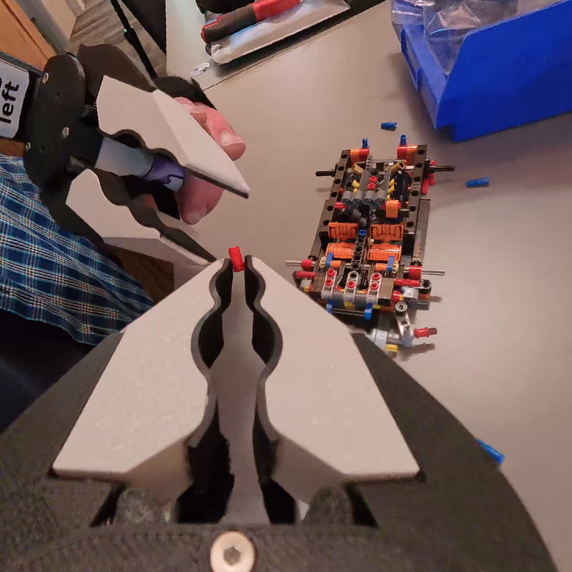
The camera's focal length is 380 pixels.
farther of the blue bin at <546, 62> and the spot at <125, 449> = blue bin at <546, 62>
Euclidean the blue bin at <546, 62>–the partly built lego chassis at <371, 232> (metres) = 0.172
estimated depth of the spot at <225, 424> (metres) = 0.282
